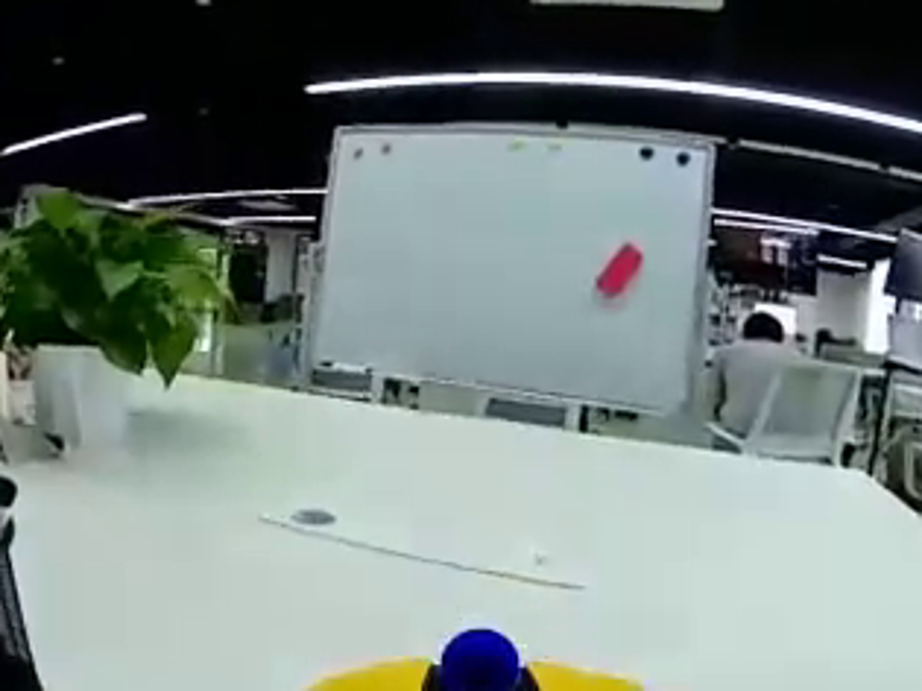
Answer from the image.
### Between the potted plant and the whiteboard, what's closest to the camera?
the potted plant

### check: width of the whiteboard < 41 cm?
no

